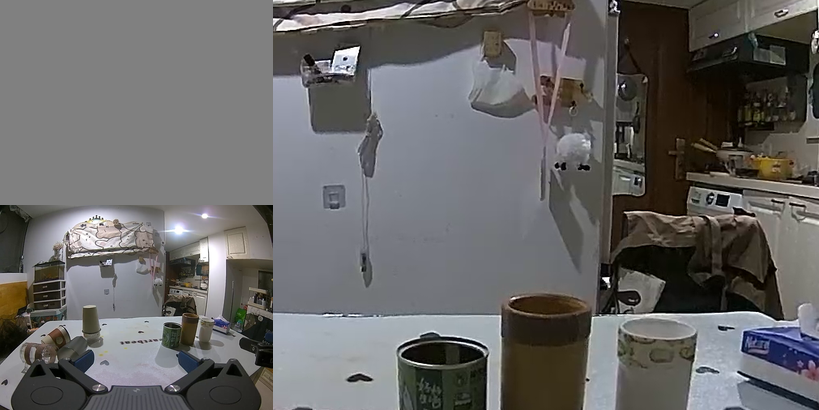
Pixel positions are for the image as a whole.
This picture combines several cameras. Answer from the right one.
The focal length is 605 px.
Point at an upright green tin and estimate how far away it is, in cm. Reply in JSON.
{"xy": [444, 399], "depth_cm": 43.9}
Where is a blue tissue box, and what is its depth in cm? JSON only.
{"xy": [803, 362], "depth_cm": 55.0}
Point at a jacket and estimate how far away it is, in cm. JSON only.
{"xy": [744, 244], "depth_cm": 148.4}
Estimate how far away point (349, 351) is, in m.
0.691
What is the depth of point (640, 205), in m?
3.606
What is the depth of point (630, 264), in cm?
149.7
